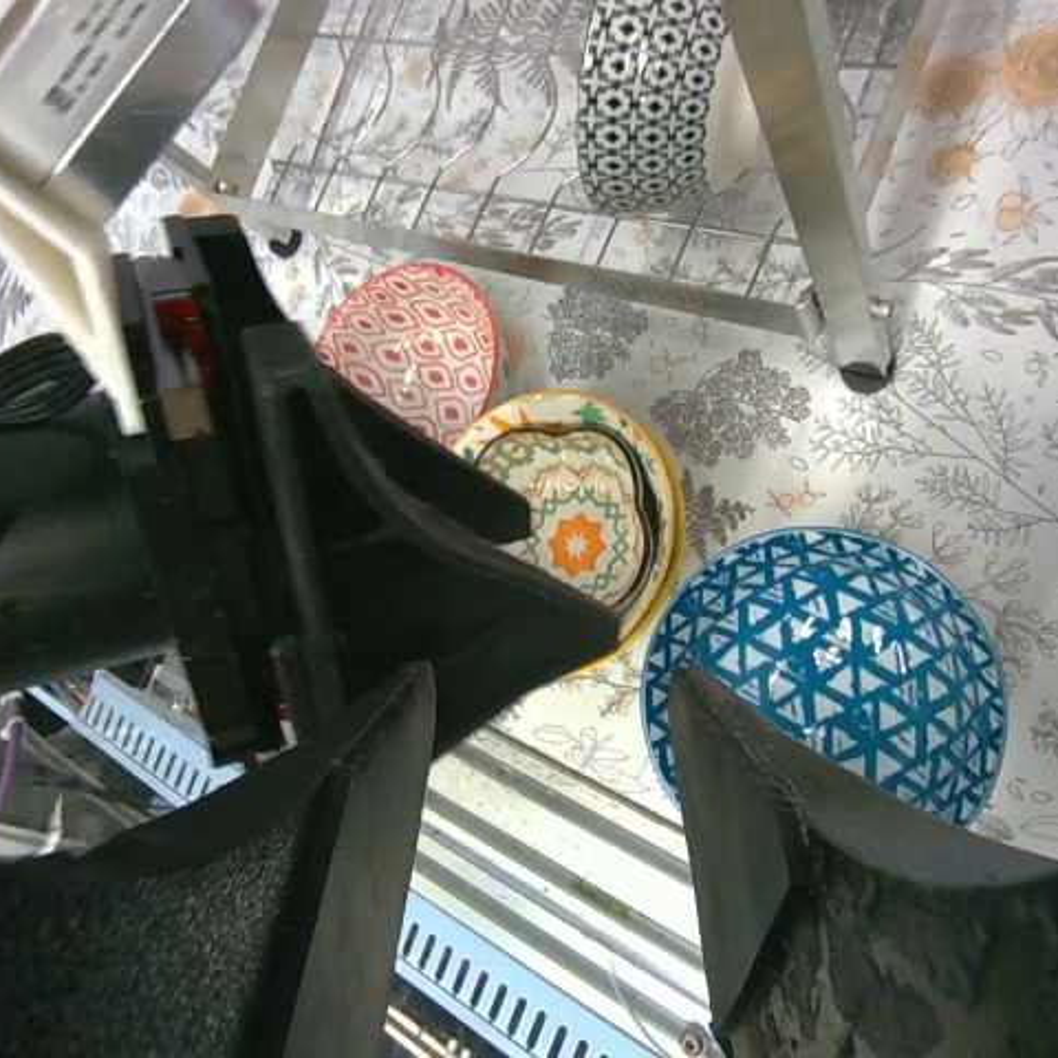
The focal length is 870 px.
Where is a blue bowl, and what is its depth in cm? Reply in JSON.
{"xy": [825, 627], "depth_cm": 32.4}
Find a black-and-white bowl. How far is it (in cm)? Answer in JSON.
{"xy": [668, 126], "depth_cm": 31.8}
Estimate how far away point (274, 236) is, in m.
0.57
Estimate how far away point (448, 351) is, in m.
0.47
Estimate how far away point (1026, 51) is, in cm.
37.3
